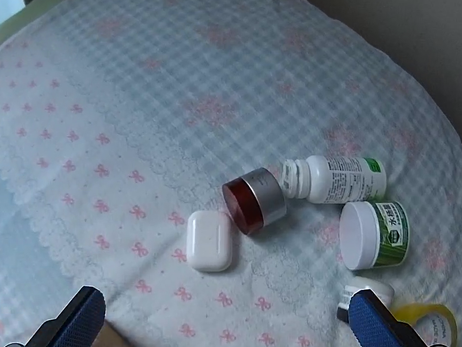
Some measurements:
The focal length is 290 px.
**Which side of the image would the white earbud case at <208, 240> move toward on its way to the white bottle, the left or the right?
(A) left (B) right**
B

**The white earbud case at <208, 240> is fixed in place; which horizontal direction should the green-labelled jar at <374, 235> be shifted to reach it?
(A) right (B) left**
B

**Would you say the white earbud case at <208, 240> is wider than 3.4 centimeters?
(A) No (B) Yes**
B

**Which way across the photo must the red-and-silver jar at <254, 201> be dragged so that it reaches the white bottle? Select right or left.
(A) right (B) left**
A

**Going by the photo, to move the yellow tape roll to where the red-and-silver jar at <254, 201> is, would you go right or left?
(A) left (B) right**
A

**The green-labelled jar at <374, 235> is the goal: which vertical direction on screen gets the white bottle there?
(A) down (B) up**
A

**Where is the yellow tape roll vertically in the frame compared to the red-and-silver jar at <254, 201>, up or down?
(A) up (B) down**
B

